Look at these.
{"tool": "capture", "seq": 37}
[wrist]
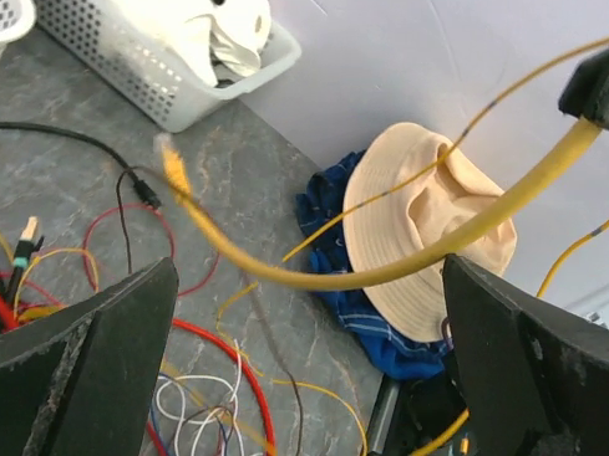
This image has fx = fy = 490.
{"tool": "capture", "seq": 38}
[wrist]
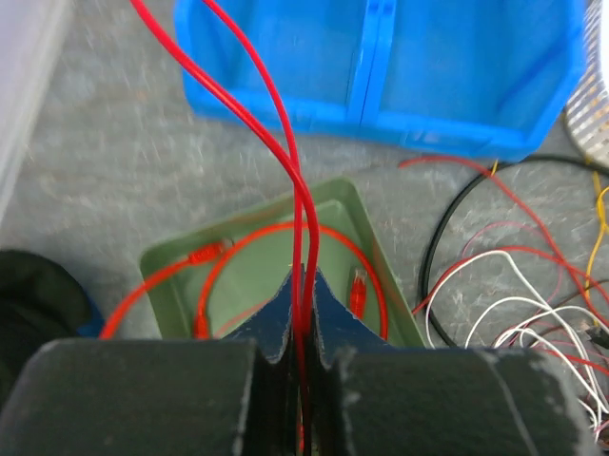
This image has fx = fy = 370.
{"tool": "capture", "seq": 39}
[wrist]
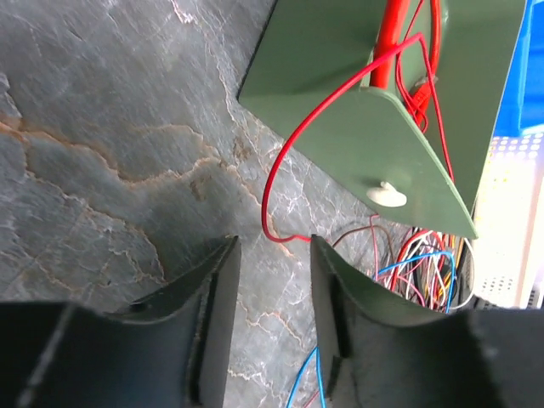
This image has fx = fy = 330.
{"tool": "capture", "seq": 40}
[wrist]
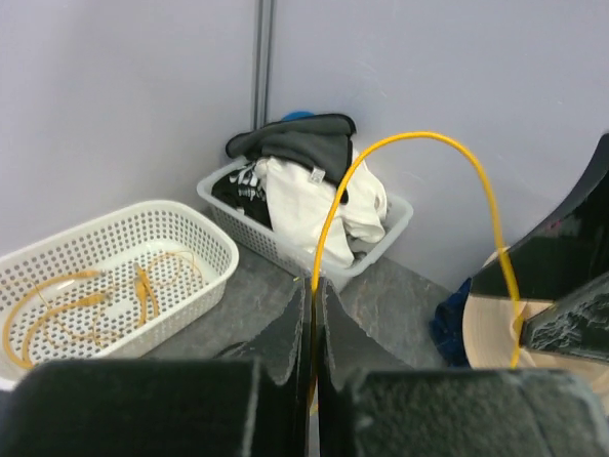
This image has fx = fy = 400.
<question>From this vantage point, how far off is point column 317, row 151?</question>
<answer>71.3 cm</answer>
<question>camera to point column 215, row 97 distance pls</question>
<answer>76.9 cm</answer>
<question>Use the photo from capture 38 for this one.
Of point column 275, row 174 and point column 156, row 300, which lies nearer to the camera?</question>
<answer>point column 156, row 300</answer>
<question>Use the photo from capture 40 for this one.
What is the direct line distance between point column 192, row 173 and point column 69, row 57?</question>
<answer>31.3 cm</answer>
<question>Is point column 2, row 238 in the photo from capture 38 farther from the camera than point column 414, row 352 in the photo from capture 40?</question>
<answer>no</answer>
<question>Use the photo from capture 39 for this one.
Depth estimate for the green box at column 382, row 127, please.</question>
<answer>11.7 cm</answer>
